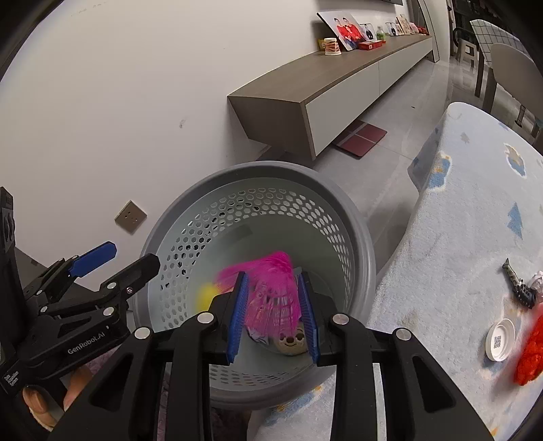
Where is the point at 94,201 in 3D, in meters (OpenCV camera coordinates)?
(-0.539, -0.092, 0.454)

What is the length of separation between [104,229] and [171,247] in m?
0.480

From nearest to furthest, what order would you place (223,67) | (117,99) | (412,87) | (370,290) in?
(370,290) → (117,99) → (223,67) → (412,87)

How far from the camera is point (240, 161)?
2.617ft

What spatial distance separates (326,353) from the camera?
63mm

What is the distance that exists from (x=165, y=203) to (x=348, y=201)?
2.134ft

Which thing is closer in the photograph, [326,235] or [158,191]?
[326,235]

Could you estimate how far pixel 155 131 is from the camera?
0.500 metres

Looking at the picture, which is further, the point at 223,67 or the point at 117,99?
the point at 223,67

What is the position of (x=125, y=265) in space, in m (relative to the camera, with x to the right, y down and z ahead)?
(-0.548, 0.126, 0.633)

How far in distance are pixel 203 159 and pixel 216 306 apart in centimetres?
68.9

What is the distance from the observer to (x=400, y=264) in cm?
15.7

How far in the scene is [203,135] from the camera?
62.4 centimetres

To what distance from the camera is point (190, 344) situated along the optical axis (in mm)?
61

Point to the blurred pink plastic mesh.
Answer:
(271, 288)

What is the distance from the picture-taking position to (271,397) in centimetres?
11.6

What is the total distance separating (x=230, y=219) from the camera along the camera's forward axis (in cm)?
31.3

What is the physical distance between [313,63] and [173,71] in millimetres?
510
